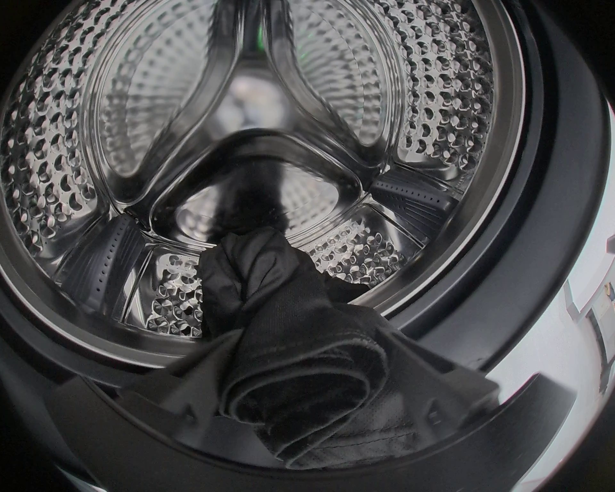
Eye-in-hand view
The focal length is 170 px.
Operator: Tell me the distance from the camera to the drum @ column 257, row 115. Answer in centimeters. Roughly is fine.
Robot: 17cm.
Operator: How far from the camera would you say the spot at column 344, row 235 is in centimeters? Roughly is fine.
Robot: 31cm.
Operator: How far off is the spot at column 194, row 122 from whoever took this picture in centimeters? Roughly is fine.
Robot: 14cm.
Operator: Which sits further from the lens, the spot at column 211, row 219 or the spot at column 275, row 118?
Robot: The spot at column 211, row 219.
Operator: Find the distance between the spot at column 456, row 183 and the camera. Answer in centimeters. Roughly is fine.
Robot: 18cm.
